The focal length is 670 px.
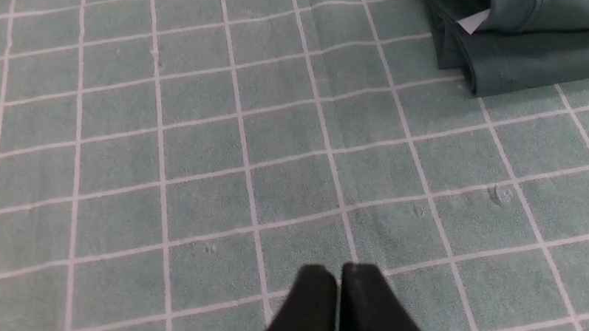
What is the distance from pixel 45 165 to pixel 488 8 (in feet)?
0.889

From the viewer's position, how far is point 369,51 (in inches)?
16.58

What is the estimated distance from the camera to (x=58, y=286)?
346mm

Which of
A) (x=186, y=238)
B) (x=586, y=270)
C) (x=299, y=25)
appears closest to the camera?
(x=586, y=270)

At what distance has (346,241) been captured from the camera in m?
0.346

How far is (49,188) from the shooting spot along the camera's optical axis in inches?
15.01

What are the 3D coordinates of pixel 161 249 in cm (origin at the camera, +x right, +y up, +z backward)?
(-6.9, -4.4, -35.3)

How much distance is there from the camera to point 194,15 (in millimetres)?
452

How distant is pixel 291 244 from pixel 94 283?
101mm

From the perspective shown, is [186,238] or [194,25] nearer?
[186,238]

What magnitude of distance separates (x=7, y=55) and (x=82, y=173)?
11.6cm

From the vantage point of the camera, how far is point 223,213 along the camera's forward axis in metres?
0.362

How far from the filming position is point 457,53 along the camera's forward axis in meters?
0.397

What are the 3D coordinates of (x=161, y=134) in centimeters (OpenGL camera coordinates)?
(-7.8, 1.9, -39.7)

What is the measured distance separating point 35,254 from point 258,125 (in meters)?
0.138

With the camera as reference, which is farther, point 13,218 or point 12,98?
point 12,98

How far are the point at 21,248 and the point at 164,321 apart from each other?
0.091 meters

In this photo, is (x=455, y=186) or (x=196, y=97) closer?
(x=455, y=186)

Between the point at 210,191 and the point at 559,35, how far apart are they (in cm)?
22.4

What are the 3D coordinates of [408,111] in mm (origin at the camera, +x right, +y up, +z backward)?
(68, 32, -392)

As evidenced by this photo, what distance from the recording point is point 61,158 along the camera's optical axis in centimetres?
39.3

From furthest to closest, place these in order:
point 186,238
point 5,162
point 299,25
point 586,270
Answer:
point 299,25 → point 5,162 → point 186,238 → point 586,270

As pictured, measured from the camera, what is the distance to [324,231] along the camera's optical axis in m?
0.351
